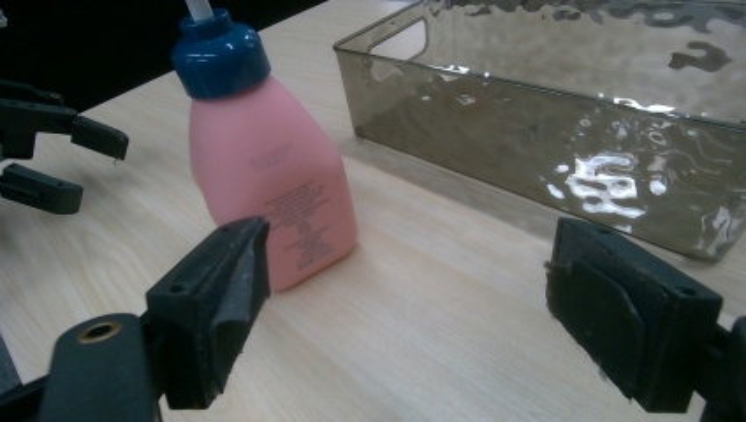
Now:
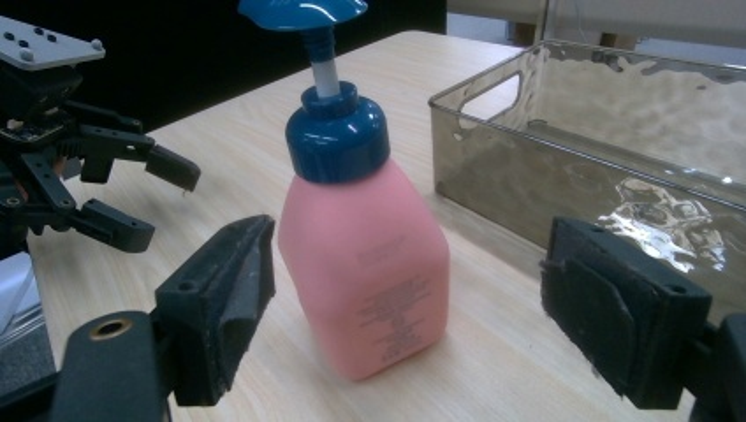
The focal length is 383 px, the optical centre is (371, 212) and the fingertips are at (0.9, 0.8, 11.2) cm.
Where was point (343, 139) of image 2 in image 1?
[221, 55]
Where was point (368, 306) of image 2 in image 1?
[270, 211]
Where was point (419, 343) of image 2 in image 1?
[332, 251]
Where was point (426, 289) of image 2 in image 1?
[323, 195]
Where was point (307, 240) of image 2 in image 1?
[206, 153]
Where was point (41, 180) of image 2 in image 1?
out of view
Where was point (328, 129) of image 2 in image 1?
[207, 47]
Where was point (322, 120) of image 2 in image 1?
[200, 40]
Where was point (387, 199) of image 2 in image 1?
[271, 110]
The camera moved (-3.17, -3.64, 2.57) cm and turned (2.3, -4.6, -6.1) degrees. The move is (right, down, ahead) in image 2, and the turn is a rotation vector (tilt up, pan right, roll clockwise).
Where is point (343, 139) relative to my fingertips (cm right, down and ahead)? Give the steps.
Same point in image 1: (221, 55)
Lens distortion: small
Without the rotation = (221, 55) rotated by (-2.3, 4.6, 6.1) degrees = (273, 64)
Parallax in y = 64 - 139 = -75 px
Pixels from centre = 64 - 212 = -148 px
Depth = (focal length × move down - pixels from centre × move ahead) / parallax = (383 × (-3.64) - (-148) × 2.57) / (-75) = (-1394.12 - (-380.36)) / (-75) = -1013.76 / (-75) = 13.5 cm
Right of the camera = (x - centre x) × depth / focal length = (343 - 371) × 13.5 / 383 = -1.0 cm
Down from the camera = (y - centre y) × depth / focal length = (139 - 212) × 13.5 / 383 = -2.6 cm
Offset = (right, down, depth) - fingertips = (-1.0, -2.6, 13.5) - (0.9, 0.8, 11.2) = (-1.9, -3.4, 2.3) cm
Between the fingers? no
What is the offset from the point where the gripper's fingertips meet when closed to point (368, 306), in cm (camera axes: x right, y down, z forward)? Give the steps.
Same point in image 1: (270, 211)
Lens distortion: small
Without the rotation = (270, 211) rotated by (-2.3, 4.6, 6.1) degrees = (302, 217)
Parallax in y = 217 - 306 = -89 px
Pixels from centre = 217 - 212 = 5 px
Depth = (focal length × move down - pixels from centre × move ahead) / parallax = (383 × (-3.64) - 5 × 2.57) / (-89) = (-1394.12 - 12.85) / (-89) = -1406.97 / (-89) = 15.8 cm
Right of the camera = (x - centre x) × depth / focal length = (368 - 371) × 15.8 / 383 = -0.1 cm
Down from the camera = (y - centre y) × depth / focal length = (306 - 212) × 15.8 / 383 = 3.9 cm
Offset = (right, down, depth) - fingertips = (-0.1, 3.9, 15.8) - (0.9, 0.8, 11.2) = (-1.0, 3.1, 4.6) cm
Between the fingers? no
